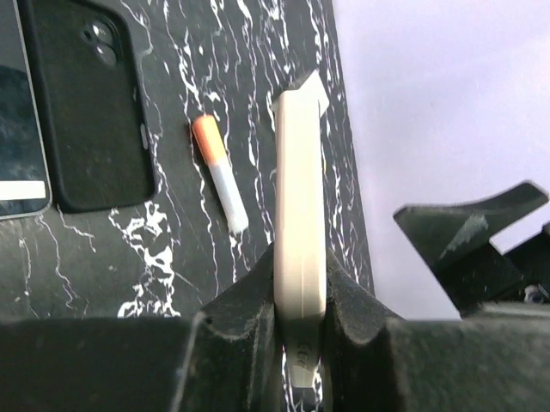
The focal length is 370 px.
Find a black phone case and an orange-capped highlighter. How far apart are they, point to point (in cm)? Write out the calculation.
Black phone case: at (87, 90), depth ≈ 26.1 cm
Orange-capped highlighter: at (205, 130), depth ≈ 34.5 cm
Gap across the image ≈ 6.3 cm
Depth gap = 34.5 − 26.1 = 8.4 cm
Straight-line distance = √(gap across the image² + depth gap²) = √(6.3² + 8.4²) = 10.5 cm
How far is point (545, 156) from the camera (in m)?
0.628
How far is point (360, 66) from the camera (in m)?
0.765
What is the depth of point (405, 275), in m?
0.741
